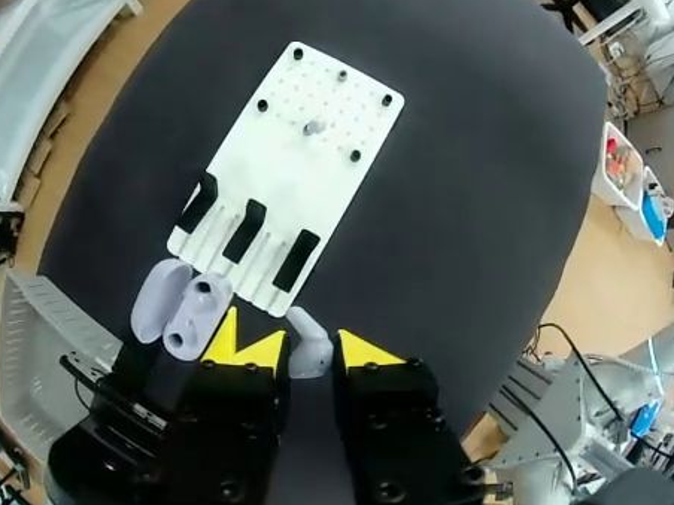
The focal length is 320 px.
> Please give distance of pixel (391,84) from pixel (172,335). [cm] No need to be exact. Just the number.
35
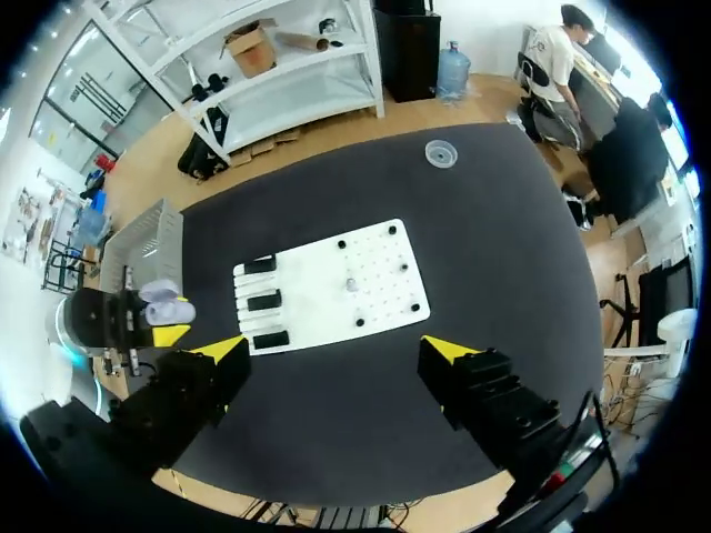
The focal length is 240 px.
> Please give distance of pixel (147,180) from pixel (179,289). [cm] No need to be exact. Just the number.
243
